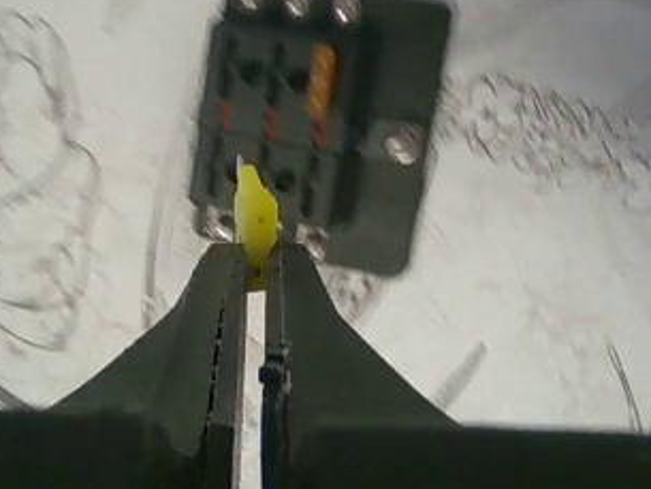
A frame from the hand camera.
Q: In this picture, how far from the camera is point column 532, row 16? No need to be exact.
A: Approx. 10 inches
Q: Give the 3D distance separating point column 103, row 285 and point column 532, row 16. No need to be exact.
A: Approx. 7 inches
Q: which is deeper point column 41, row 383 or point column 308, row 297
A: Point column 41, row 383
Q: Work out how far point column 622, row 282 is from the camera's viewpoint. No need to be exact.
A: Approx. 10 inches
Q: Along the viewing direction, how far away is point column 630, row 327? No need to be exact.
A: Approx. 10 inches
Q: I'd like the distance from the camera to point column 103, row 285. No need to be exact.
A: Approx. 12 inches
Q: Can you tell how far point column 139, row 332 is from the camera? No need to be exact.
A: Approx. 12 inches
